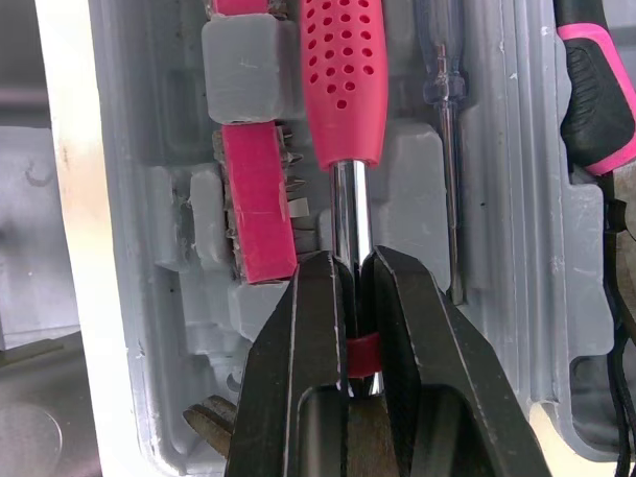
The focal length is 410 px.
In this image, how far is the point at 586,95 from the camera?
112 millimetres

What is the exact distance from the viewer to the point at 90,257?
0.129m

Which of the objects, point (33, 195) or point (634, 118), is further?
point (33, 195)

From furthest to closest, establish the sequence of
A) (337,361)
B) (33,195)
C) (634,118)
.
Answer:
1. (33,195)
2. (634,118)
3. (337,361)

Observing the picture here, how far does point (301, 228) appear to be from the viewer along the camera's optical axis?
4.86 inches

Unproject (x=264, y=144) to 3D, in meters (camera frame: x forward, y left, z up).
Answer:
(0.116, 0.015, 0.027)

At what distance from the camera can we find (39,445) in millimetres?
227

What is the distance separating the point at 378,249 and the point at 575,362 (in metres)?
0.081

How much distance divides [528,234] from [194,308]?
10.3 centimetres

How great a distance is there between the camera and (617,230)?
11.6cm

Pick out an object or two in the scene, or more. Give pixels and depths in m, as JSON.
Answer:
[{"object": "hammer", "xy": [344, 71], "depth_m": 0.095}, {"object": "bit strip", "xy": [258, 212], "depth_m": 0.118}, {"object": "slim screwdriver", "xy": [442, 81], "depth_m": 0.117}]

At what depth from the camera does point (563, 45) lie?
4.39 inches

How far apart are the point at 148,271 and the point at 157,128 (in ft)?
0.144

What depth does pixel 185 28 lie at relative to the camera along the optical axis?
0.408 feet

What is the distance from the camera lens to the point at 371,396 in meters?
0.082

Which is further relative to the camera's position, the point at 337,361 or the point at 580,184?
the point at 580,184

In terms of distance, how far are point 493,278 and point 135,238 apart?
4.13 inches

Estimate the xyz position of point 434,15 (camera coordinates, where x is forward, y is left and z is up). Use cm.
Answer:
(11.6, -3.3, 6.4)
